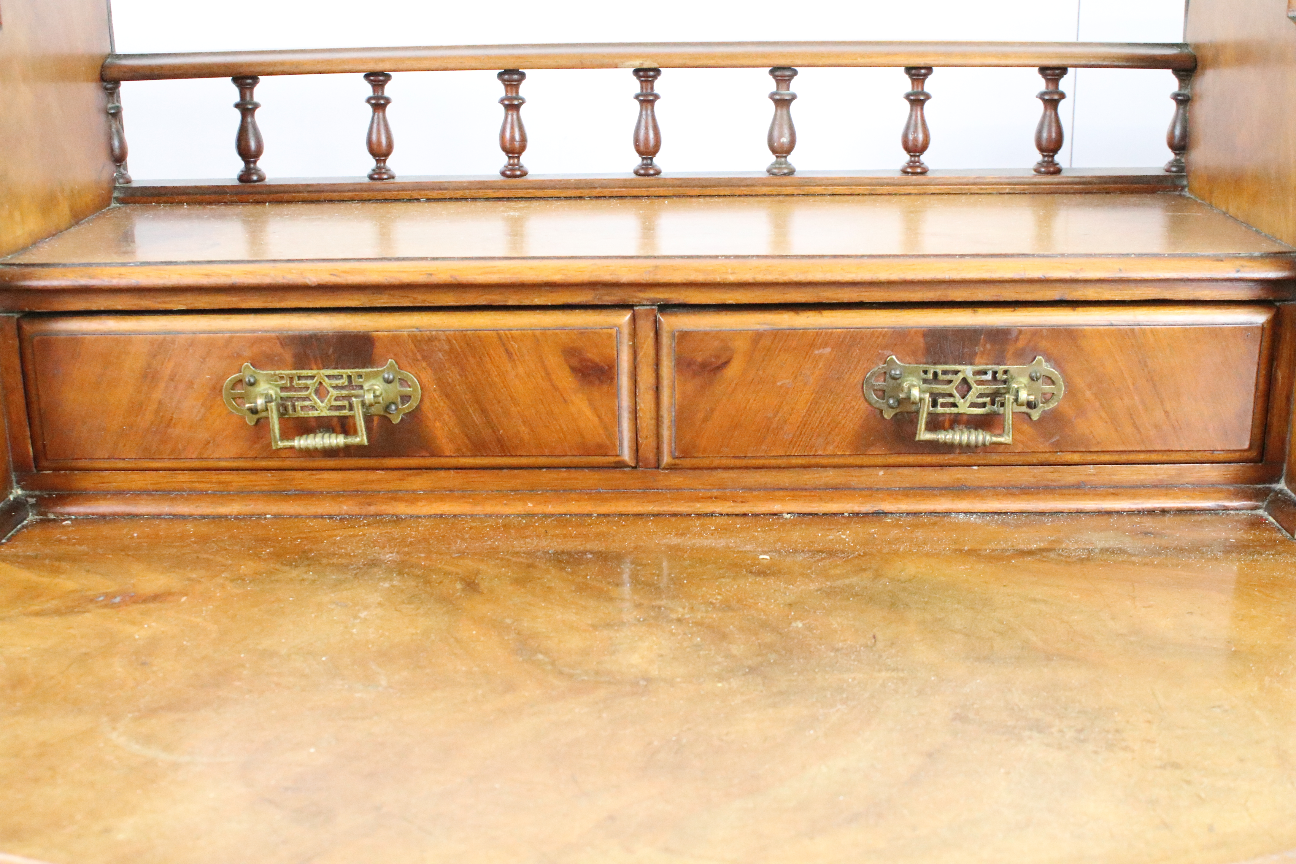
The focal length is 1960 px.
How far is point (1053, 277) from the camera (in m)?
1.047
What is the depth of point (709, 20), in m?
1.682
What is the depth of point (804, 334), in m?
1.056
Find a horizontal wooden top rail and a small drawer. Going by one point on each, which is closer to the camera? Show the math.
Horizontal wooden top rail: pixel (662, 57), depth ≈ 131.4 cm
Small drawer: pixel (852, 351), depth ≈ 105.9 cm
Depths: 105.9 < 131.4
Answer: small drawer
